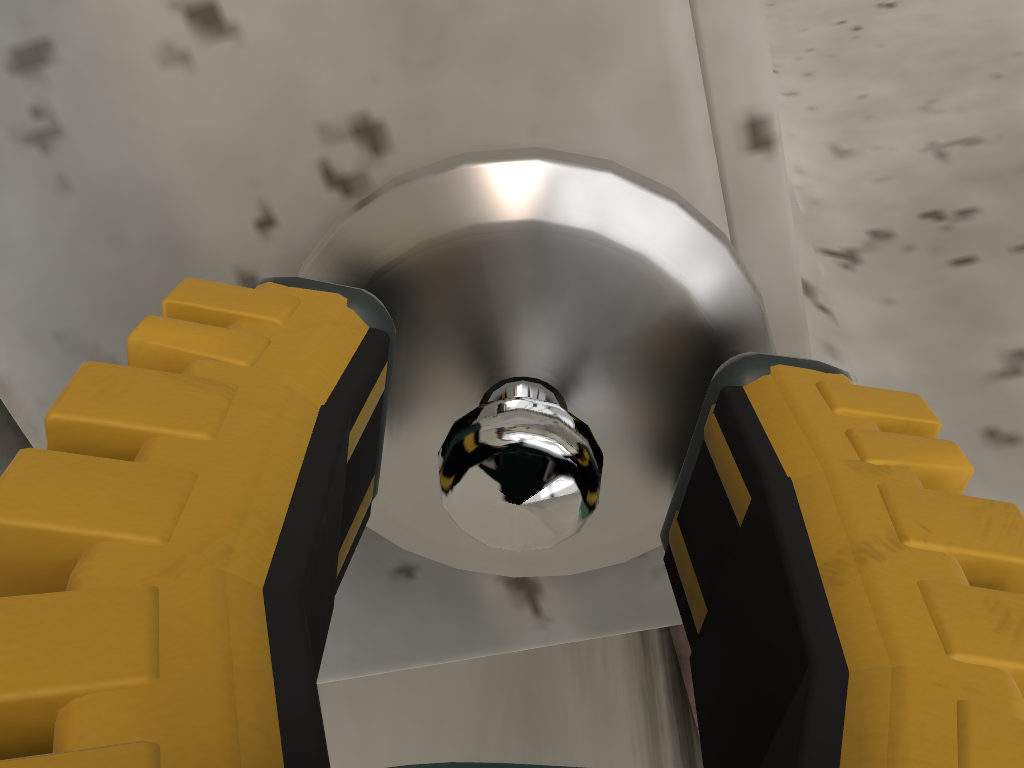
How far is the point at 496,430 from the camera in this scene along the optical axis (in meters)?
0.112

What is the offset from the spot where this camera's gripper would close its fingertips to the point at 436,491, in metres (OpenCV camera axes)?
(-0.014, 0.004, 0.021)

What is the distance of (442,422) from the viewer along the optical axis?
0.433 ft

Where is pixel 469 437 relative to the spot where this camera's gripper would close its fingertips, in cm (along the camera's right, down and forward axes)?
(-0.8, -0.5, -0.4)

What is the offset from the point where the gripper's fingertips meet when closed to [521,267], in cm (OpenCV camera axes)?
(-0.2, -2.5, 0.2)

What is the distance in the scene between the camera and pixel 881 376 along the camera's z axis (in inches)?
7.43

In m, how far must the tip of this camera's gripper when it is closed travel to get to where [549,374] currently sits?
0.015

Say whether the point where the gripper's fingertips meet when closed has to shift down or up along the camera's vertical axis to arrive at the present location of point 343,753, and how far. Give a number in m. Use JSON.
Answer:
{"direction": "down", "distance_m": 0.082}

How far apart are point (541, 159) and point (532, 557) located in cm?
6.1

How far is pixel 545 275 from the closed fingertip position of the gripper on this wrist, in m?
0.024

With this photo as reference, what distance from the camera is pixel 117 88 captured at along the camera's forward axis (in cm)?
11.7

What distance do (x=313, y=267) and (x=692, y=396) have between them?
0.052 meters

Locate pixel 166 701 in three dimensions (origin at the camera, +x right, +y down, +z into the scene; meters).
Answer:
(-0.023, 0.021, 0.064)

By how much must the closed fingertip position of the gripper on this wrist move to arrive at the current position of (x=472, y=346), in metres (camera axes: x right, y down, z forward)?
(-0.008, -0.016, 0.008)

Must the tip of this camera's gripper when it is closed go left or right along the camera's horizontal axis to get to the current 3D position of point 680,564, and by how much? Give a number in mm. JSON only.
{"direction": "right", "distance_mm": 18}

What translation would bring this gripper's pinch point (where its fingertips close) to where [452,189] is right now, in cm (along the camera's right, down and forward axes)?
(-1.0, -3.4, -0.1)

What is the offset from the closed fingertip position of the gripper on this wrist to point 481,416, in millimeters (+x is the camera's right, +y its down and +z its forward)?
(-6, -7, -4)

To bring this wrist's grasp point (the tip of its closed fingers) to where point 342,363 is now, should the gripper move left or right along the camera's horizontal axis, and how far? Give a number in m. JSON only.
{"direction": "left", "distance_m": 0.021}

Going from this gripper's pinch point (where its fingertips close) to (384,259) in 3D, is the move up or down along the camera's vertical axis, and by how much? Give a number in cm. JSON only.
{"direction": "up", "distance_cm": 2.6}

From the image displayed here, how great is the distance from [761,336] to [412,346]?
45 mm
